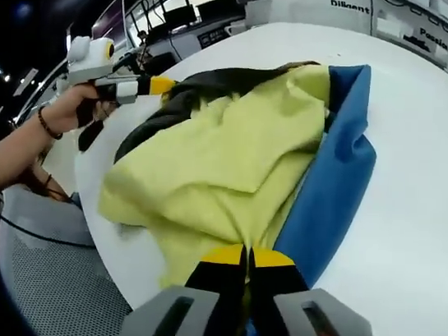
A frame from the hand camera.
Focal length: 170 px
Measured point to point, the garment at pixel column 217, row 158 and the blue sheet at pixel column 333, row 182 are 9.3 cm apart.
Along the camera's viewing axis, the spot at column 171, row 213 is 12.3 cm out.
Between the blue sheet at pixel column 333, row 182 and the garment at pixel column 217, row 158, the object deeper in the scene is the garment.
